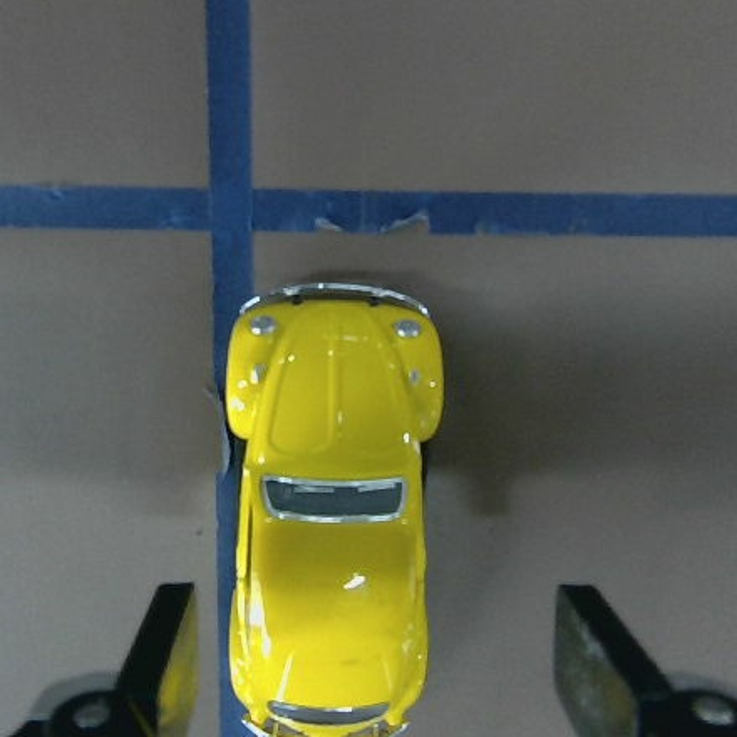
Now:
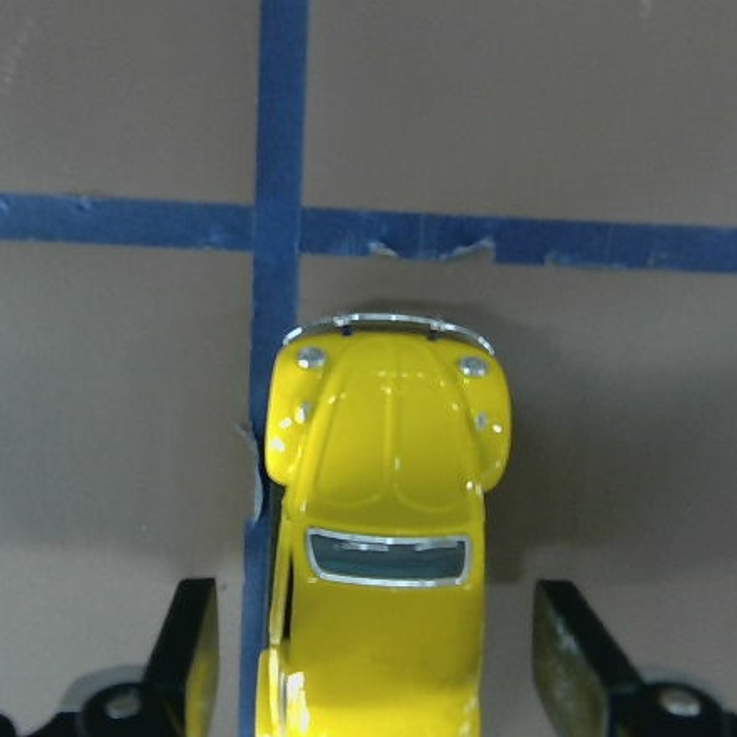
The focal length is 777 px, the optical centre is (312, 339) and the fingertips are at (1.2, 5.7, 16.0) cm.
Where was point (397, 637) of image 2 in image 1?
[344, 565]
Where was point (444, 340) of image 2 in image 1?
[383, 305]
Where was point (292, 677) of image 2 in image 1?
[254, 609]
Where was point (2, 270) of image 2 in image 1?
out of view
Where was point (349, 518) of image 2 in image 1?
[299, 465]
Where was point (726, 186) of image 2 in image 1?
[637, 157]
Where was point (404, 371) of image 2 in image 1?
[345, 334]
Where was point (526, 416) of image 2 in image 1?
[466, 366]
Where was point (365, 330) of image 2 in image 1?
[313, 299]
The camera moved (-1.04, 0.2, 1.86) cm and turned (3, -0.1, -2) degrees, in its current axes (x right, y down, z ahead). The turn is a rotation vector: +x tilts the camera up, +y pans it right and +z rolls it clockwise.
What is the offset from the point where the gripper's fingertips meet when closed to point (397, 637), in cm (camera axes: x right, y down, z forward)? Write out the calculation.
In image 1: (344, 565)
Lens distortion: small
Without the rotation = (344, 565) rotated by (-3, 0.1, 2) degrees = (337, 611)
Shift in x = 337 − 397 = -60 px
Pixels from centre = 337 − 312 = 25 px
Depth = (focal length × move right − pixels from centre × move ahead) ÷ shift = (777 × (-1.04) − 25 × 1.86) ÷ (-60) = (-808.08 − 46.5) ÷ (-60) = -854.58 ÷ (-60) = 14.2 cm
Right of the camera = (x − centre x) × depth ÷ focal length = (397 − 312) × 14.2 ÷ 777 = 1.6 cm
Down from the camera = (y − centre y) × depth ÷ focal length = (637 − 339) × 14.2 ÷ 777 = 5.4 cm
Offset = (right, down, depth) − fingertips = (1.6, 5.4, 14.2) − (1.2, 5.7, 16.0) = (0.4, -0.3, -1.8) cm
Between the fingers? yes
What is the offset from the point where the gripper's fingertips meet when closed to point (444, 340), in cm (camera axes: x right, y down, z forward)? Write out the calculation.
In image 1: (383, 305)
Lens distortion: small
Without the rotation = (383, 305) rotated by (-3, 0.1, 2) degrees = (385, 348)
Shift in x = 385 − 444 = -59 px
Pixels from centre = 385 − 312 = 73 px
Depth = (focal length × move right − pixels from centre × move ahead) ÷ shift = (777 × (-1.04) − 73 × 1.86) ÷ (-59) = (-808.08 − 135.78) ÷ (-59) = -943.86 ÷ (-59) = 16.0 cm
Right of the camera = (x − centre x) × depth ÷ focal length = (444 − 312) × 16.0 ÷ 777 = 2.7 cm
Down from the camera = (y − centre y) × depth ÷ focal length = (340 − 339) × 16.0 ÷ 777 = 0.0 cm
Offset = (right, down, depth) − fingertips = (2.7, 0.0, 16.0) − (1.2, 5.7, 16.0) = (1.5, -5.7, 0.0) cm
Between the fingers? no
